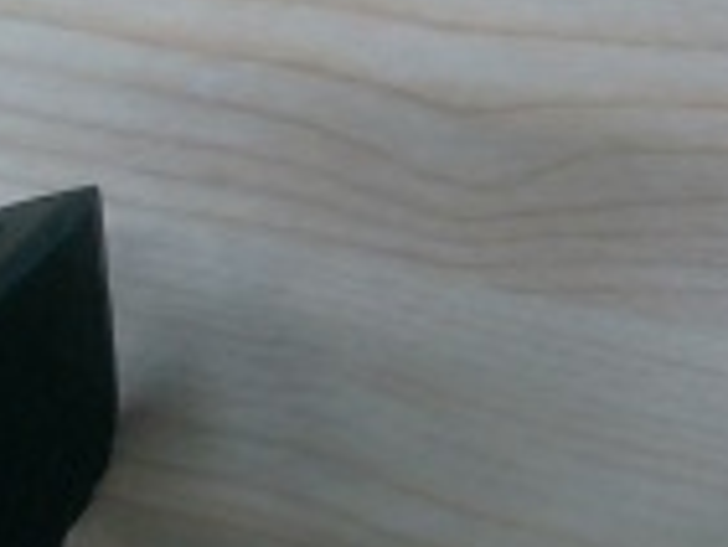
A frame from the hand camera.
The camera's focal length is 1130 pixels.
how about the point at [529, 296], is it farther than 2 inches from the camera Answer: yes
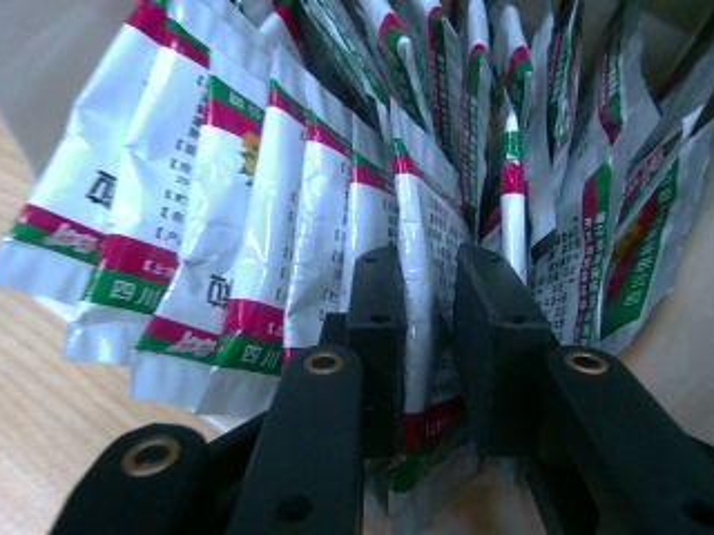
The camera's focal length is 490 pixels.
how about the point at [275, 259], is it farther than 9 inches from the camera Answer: no
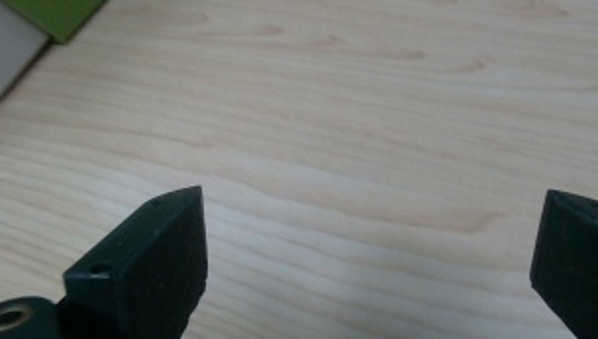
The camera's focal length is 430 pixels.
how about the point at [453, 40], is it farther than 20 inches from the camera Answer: no
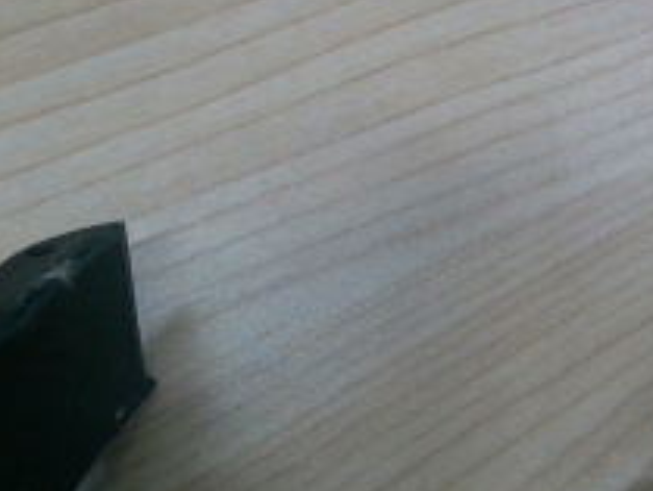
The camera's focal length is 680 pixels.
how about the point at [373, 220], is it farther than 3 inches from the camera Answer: yes
